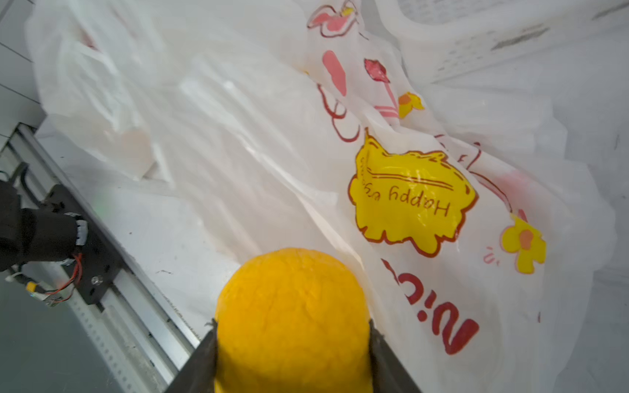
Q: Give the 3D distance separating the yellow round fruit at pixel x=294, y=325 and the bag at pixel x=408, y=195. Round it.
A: Estimated: 10 cm.
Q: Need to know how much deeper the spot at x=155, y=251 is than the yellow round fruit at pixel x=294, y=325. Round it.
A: 23 cm.
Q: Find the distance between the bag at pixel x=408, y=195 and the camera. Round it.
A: The depth is 15 cm.
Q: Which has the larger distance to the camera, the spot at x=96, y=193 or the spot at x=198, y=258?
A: The spot at x=96, y=193.
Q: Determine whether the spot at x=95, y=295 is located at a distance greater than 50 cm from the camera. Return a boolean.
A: False
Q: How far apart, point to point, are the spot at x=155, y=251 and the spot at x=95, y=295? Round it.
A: Roughly 9 cm.
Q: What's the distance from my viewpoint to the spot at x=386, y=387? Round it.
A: Its depth is about 7 cm.
